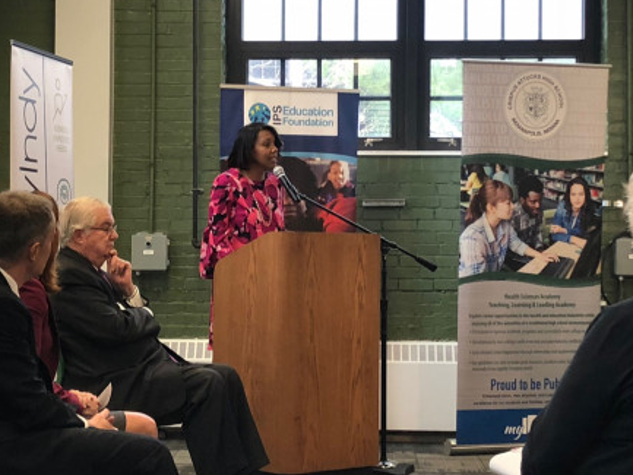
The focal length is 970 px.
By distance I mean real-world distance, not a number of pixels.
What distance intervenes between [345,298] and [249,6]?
2.76 meters

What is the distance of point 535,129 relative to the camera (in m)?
5.28

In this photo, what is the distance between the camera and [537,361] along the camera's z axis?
5.26 metres

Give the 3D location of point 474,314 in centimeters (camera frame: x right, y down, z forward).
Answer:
(83, 41, 521)

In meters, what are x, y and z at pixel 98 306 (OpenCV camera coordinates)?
(-0.78, 0.25, 3.45)

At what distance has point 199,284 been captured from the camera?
238 inches

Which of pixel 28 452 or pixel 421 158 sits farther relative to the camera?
pixel 421 158

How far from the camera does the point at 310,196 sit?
5522mm

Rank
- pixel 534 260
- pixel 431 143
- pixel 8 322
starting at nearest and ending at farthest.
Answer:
pixel 8 322
pixel 534 260
pixel 431 143

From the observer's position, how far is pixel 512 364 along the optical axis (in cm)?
524

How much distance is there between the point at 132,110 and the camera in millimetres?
6075

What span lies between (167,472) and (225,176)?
7.20 feet

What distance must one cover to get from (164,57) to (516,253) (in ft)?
8.21

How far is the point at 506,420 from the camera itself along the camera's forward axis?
5285 millimetres

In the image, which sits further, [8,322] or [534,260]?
[534,260]

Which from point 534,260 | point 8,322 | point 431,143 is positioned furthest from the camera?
point 431,143

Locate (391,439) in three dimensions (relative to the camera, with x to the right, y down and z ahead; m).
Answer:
(0.44, 1.19, 5.80)

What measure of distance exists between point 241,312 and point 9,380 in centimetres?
202

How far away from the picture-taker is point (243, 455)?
3626mm

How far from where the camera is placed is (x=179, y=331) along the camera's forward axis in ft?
19.9

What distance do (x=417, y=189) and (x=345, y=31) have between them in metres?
1.15

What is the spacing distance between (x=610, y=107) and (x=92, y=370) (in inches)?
154

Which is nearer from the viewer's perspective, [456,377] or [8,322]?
[8,322]
